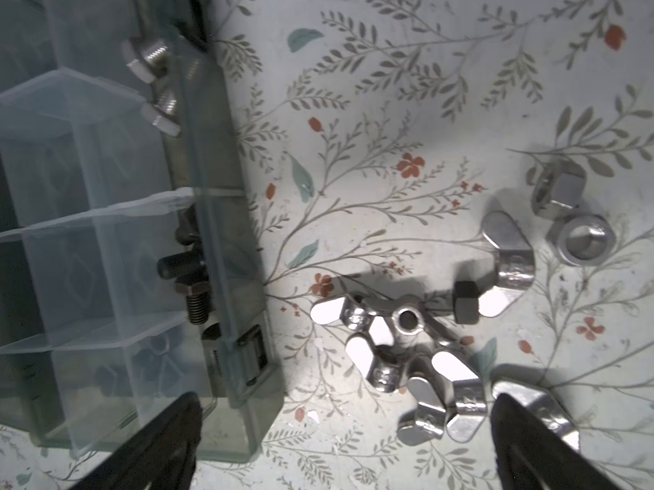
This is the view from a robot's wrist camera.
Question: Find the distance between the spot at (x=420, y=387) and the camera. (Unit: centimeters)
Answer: about 16.7 centimetres

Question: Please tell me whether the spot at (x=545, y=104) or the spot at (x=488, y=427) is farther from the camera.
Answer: the spot at (x=488, y=427)

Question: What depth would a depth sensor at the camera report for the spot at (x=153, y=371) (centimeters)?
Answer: about 19.1 centimetres

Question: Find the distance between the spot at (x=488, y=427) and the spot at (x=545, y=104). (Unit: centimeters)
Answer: about 17.5 centimetres

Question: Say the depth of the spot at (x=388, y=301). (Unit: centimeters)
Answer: about 17.3 centimetres

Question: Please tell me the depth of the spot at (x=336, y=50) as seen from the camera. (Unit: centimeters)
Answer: about 17.3 centimetres

